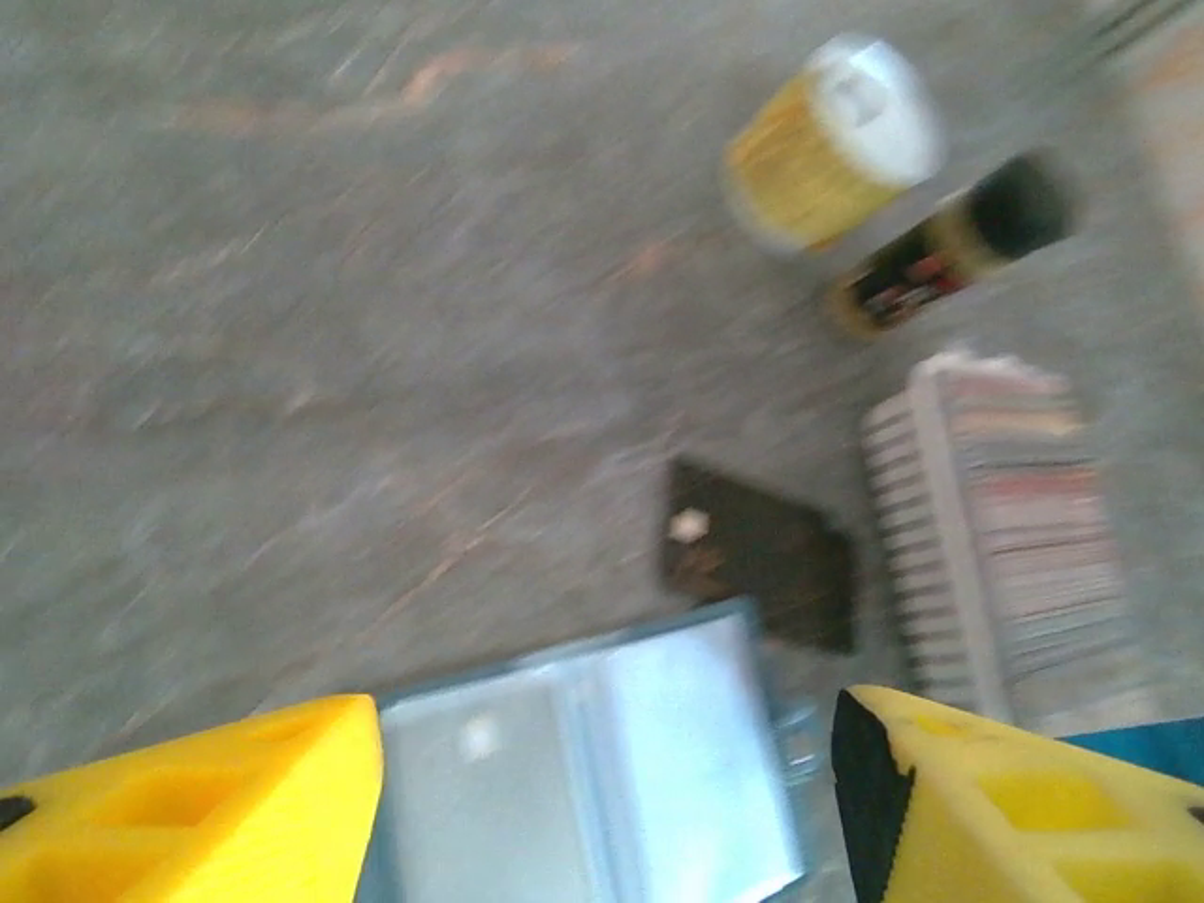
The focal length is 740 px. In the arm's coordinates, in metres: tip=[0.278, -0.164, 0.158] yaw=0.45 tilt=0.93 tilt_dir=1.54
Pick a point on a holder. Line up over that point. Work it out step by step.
Holder: at (621, 772)
Spot straight below the gripper: (342, 723)
Error right in the image ≈ 0.088 m
Error up in the image ≈ -0.016 m
Image right, in the arm's axes = (cos(yaw), sin(yaw)) = (cos(0.45), sin(0.45)) = (0.900, 0.435)
Image up, in the arm's axes = (-sin(yaw), cos(yaw)) = (-0.435, 0.900)
Move = error right × image right + error up × image up = 0.088 × (0.900, 0.435) + (-0.016) × (-0.435, 0.900) = (0.086, 0.024) m
Goal = tip + move = (0.278, -0.164) + (0.086, 0.024) = (0.364, -0.140) m
Length of the move = √(0.086² + 0.024²) = 0.089 m
Lined up already (within 0.02 m)? 0.089 ≥ 0.02, so no
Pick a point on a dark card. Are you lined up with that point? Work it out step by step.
Dark card: at (757, 557)
Spot straight below the gripper: (342, 723)
Error right in the image ≈ 0.158 m
Error up in the image ≈ 0.063 m
Image right, in the arm's axes = (cos(yaw), sin(yaw)) = (cos(0.45), sin(0.45)) = (0.900, 0.435)
Image up, in the arm's axes = (-sin(yaw), cos(yaw)) = (-0.435, 0.900)
Move = error right × image right + error up × image up = 0.158 × (0.900, 0.435) + 0.063 × (-0.435, 0.900) = (0.115, 0.125) m
Goal = tip + move = (0.278, -0.164) + (0.115, 0.125) = (0.393, -0.039) m
Length of the move = √(0.115² + 0.125²) = 0.170 m
Lined up (within 0.02 m)? 0.170 ≥ 0.02, so no
